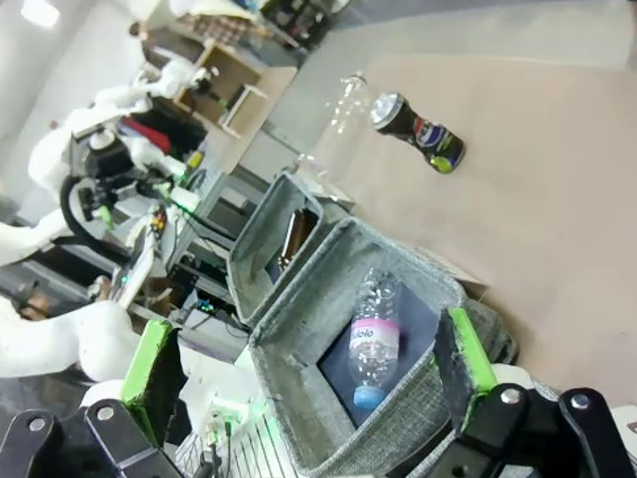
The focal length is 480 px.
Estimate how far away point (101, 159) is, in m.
0.718
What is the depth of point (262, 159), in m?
2.958
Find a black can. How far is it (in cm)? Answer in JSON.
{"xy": [395, 119], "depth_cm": 57.2}
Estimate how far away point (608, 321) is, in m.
0.333
